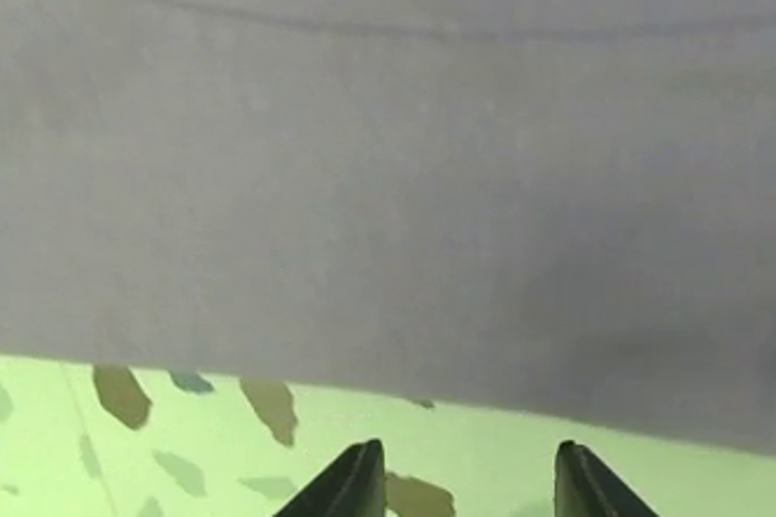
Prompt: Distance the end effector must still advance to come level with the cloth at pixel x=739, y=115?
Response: That'd be 0.056 m.

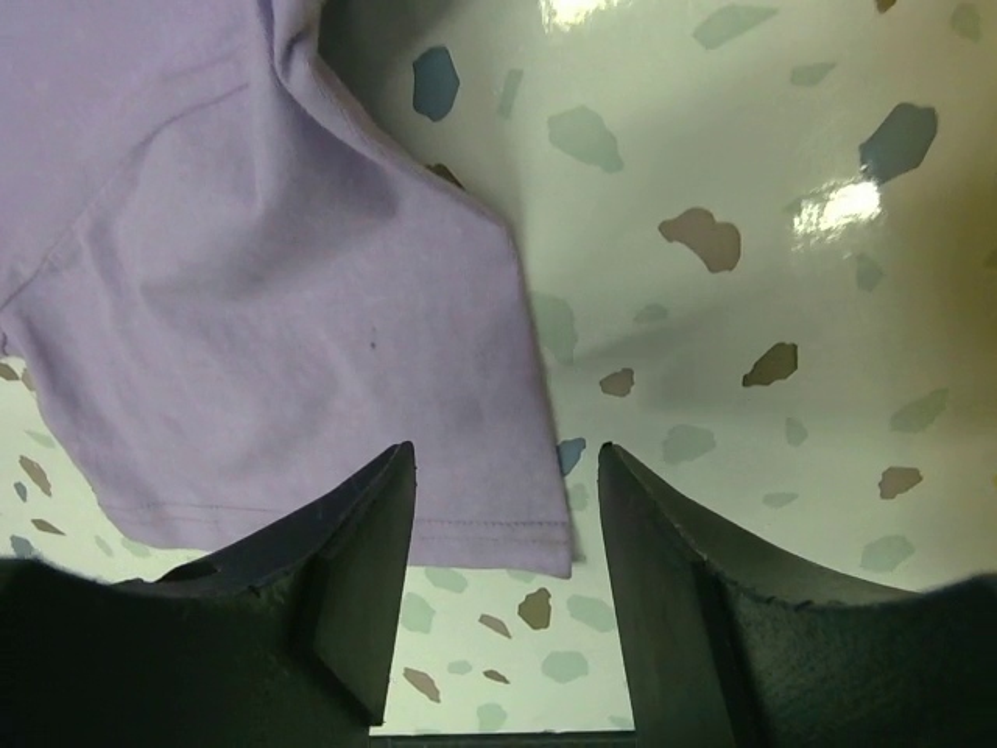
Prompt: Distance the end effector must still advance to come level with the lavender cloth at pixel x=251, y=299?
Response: That'd be 0.056 m.

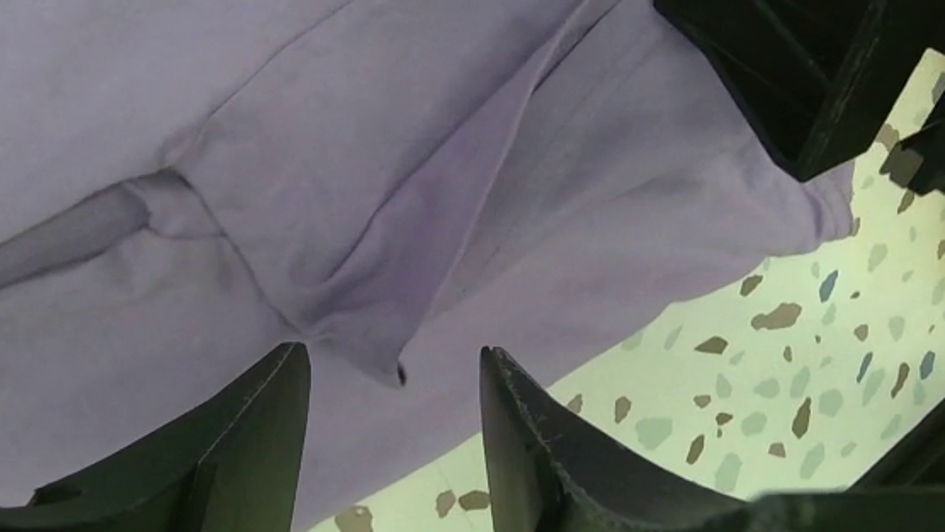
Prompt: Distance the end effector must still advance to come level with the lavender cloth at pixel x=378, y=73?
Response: That'd be 0.089 m.

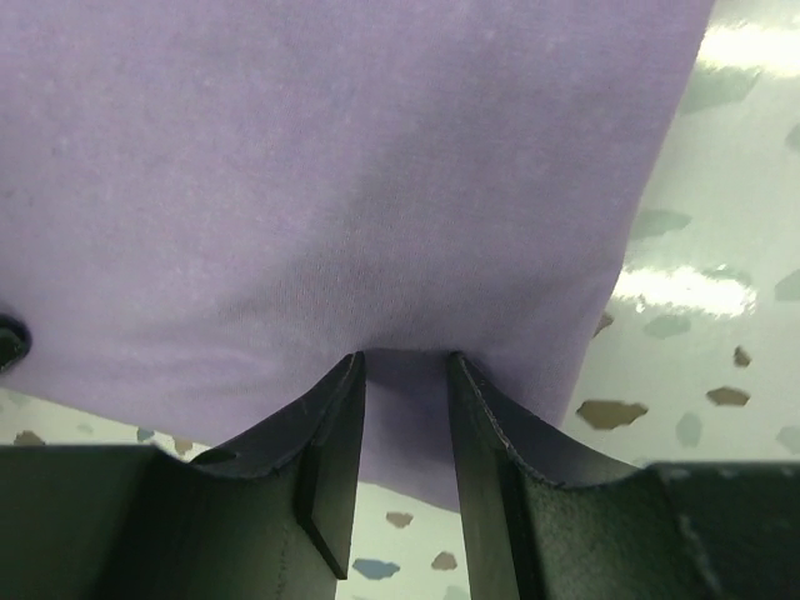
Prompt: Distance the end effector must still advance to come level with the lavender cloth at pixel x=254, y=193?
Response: That'd be 0.035 m.

